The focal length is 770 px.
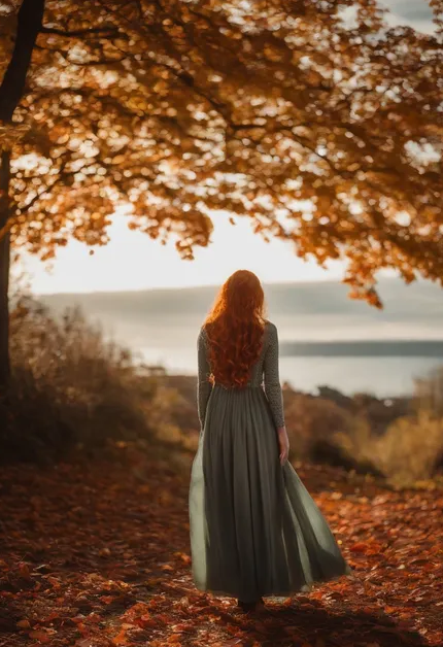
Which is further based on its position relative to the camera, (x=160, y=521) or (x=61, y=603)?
(x=160, y=521)

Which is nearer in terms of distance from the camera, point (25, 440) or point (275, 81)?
point (275, 81)

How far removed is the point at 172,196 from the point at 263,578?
514 centimetres

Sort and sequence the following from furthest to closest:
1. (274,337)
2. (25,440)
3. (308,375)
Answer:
(308,375) > (25,440) > (274,337)

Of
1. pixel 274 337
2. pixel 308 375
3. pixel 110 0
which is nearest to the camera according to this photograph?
pixel 274 337

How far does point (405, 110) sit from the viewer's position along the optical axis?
7.30 metres

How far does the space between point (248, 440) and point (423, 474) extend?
12622 millimetres

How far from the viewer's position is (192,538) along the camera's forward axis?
4.90 meters

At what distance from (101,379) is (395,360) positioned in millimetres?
56161

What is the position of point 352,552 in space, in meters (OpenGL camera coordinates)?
(1.16, -2.03, -6.74)

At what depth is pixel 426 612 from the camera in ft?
15.5

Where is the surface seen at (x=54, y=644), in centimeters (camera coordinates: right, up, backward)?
(-97, -186, -441)

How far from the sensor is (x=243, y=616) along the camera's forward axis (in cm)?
478

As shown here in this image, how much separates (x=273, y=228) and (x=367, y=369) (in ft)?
169

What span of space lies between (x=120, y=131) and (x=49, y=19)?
4.59 ft

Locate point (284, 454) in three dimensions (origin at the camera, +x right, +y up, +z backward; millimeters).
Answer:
(397, -824, -4788)

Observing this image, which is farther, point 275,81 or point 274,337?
point 275,81

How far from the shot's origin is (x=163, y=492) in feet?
30.8

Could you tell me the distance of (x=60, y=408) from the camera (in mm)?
10070

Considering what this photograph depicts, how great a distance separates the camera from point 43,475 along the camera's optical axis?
8.89 metres

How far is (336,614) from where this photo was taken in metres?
4.75

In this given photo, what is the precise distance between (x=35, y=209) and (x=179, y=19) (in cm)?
325

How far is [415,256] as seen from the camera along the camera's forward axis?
7907mm
